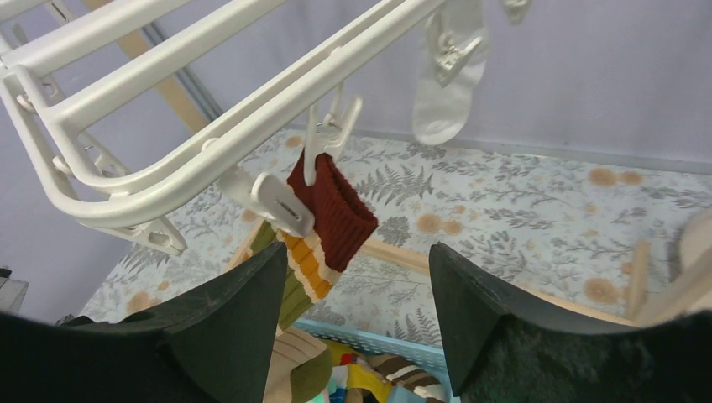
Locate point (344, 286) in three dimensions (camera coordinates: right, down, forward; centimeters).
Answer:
(-2.4, 13.2, 59.1)

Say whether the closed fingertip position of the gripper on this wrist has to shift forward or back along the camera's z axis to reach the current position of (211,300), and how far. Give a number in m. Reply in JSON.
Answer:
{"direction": "back", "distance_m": 0.064}

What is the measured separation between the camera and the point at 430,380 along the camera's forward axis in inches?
17.69

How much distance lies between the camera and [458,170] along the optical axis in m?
0.67

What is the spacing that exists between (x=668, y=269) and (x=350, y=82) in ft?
1.93

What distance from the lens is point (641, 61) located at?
1.590 feet

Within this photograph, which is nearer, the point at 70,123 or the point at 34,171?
the point at 70,123

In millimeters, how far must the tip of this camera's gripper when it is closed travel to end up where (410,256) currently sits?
408

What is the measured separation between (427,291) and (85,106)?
0.48 metres

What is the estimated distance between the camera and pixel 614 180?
580 mm

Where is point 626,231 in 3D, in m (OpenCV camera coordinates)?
(0.393, 0.038, 0.528)

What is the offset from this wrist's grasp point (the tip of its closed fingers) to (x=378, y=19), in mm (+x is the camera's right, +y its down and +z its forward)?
(10, -108, 25)

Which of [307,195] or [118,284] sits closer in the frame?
[307,195]

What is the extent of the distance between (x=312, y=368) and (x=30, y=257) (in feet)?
2.11

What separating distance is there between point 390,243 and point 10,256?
26.26 inches

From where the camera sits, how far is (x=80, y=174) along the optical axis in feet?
0.46

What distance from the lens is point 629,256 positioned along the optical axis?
0.51m

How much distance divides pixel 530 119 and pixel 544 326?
0.64 meters

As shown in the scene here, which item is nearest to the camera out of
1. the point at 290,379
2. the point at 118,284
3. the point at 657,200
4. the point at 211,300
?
the point at 211,300

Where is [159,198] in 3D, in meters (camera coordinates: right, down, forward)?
(-0.075, -0.003, 0.136)

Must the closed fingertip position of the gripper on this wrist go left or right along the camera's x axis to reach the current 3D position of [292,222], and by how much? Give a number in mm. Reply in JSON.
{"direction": "left", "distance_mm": 33}

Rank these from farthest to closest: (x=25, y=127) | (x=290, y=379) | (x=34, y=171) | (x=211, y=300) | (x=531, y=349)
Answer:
1. (x=34, y=171)
2. (x=290, y=379)
3. (x=25, y=127)
4. (x=211, y=300)
5. (x=531, y=349)

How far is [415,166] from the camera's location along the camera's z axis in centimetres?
70.1

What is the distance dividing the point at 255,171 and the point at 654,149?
0.74 meters

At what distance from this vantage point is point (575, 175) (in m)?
0.60

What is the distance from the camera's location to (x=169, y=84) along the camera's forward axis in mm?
463

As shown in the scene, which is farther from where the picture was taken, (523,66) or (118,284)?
(118,284)
